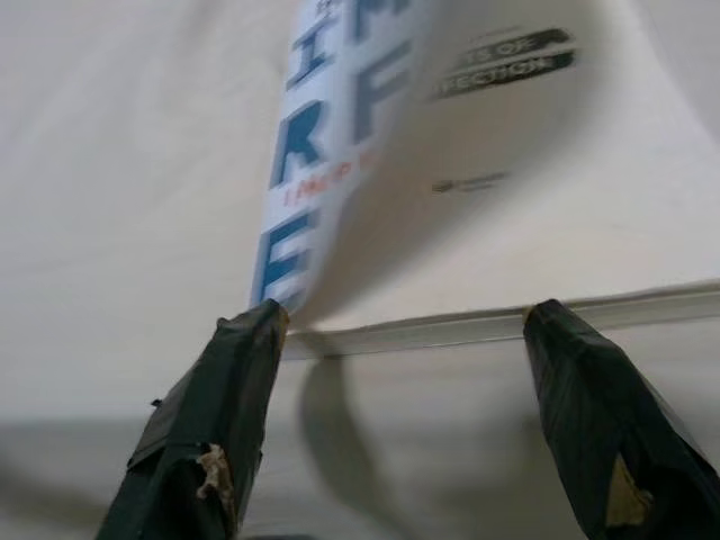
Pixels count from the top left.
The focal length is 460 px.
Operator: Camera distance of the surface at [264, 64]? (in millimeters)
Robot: 223 millimetres
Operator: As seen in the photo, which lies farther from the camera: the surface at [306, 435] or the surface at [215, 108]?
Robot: the surface at [215, 108]
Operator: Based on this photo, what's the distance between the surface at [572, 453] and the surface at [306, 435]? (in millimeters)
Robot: 69 millimetres
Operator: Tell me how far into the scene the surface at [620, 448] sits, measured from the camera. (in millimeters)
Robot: 67 millimetres
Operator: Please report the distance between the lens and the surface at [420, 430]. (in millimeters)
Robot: 116 millimetres
